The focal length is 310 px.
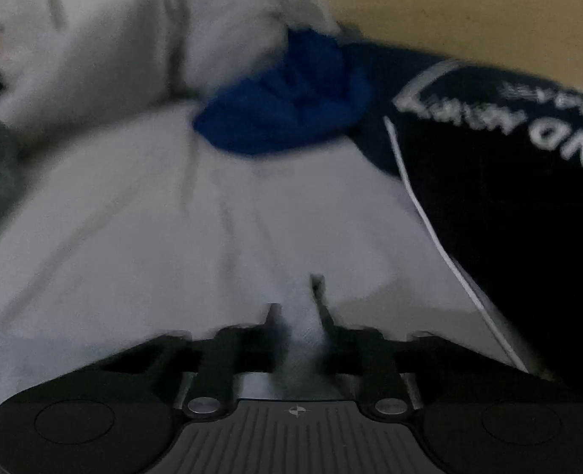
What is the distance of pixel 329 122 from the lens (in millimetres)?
430

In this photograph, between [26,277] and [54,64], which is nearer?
[26,277]

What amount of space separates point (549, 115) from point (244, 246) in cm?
28.0

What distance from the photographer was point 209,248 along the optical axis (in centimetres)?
25.1

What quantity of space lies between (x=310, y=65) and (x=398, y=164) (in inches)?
13.40

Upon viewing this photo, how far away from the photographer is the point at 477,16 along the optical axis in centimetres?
44.1

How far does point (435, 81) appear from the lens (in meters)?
0.34

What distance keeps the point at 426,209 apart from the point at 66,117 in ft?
2.05

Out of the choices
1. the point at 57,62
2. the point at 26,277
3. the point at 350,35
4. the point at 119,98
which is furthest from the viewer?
the point at 350,35

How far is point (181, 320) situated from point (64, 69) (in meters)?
0.55

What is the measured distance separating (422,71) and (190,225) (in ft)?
1.24

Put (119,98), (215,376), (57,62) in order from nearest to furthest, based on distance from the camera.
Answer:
(215,376), (57,62), (119,98)

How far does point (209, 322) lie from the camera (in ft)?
0.63

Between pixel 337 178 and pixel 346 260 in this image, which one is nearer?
pixel 346 260

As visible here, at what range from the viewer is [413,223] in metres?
0.27

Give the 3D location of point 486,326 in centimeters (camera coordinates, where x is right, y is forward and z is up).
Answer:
(12.7, 17.4, -5.9)

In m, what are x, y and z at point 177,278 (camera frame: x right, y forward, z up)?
(-0.084, 0.223, -0.030)

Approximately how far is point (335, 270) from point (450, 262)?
0.09 meters

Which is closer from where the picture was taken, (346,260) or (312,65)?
(346,260)

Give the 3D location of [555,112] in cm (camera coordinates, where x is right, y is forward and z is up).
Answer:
(21.7, 18.0, 10.3)

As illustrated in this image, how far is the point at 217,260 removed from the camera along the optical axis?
0.785 ft

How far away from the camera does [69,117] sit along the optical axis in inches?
18.64

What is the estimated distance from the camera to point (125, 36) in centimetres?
46.8
